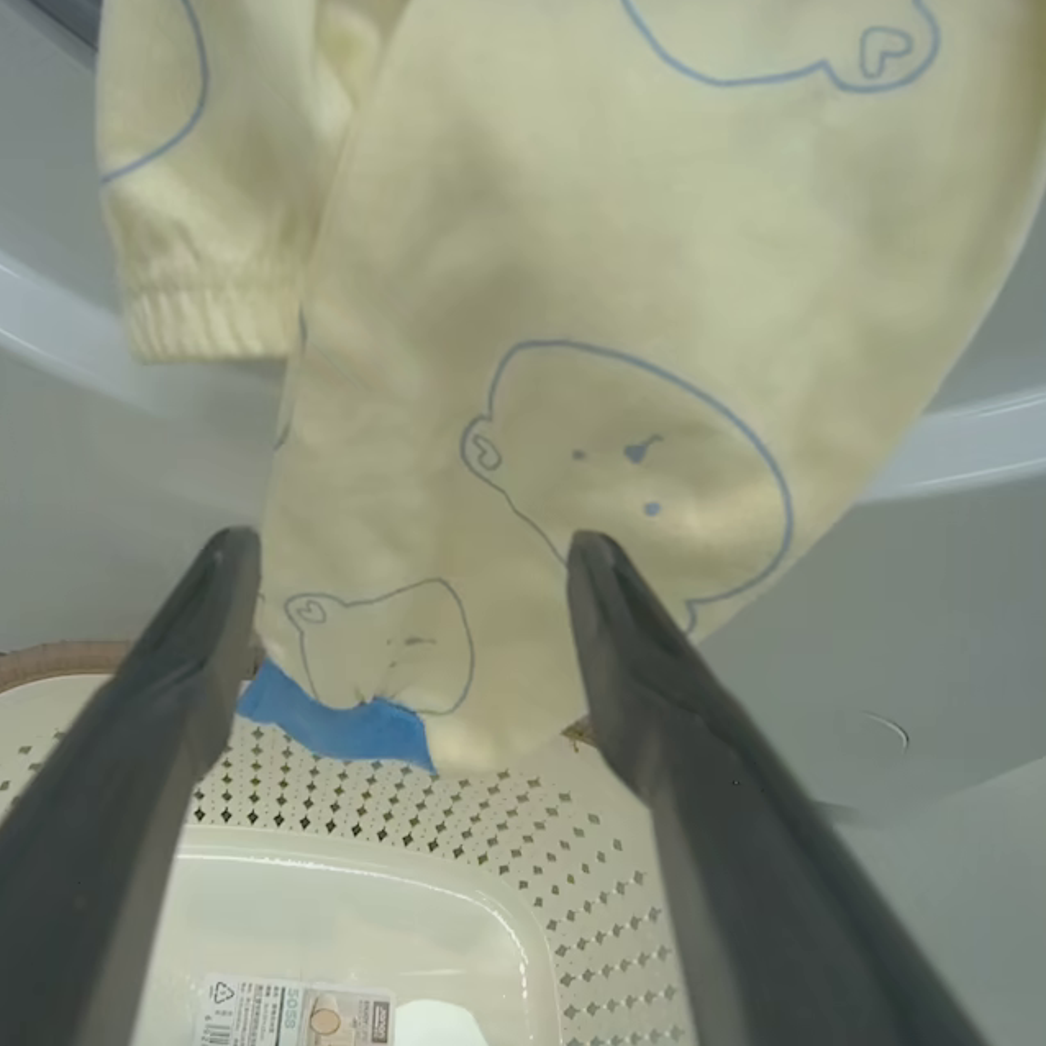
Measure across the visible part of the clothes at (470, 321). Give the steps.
Real size ≈ 16.4 cm
Edges: (127, 321), (981, 321)
Size in pixels = 981 - 127 = 854 px
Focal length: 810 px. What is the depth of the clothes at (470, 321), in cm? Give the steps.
Depth = focal length · real size / size in pixels = 810 · 16.4 / 854 = 15.6 cm
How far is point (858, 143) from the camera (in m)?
0.137
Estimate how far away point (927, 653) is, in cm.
27.9
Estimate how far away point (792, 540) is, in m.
0.154
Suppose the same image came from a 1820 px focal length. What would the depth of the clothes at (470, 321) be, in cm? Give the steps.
Depth = focal length · real size / size in pixels = 1820 · 16.4 / 854 = 35.0 cm
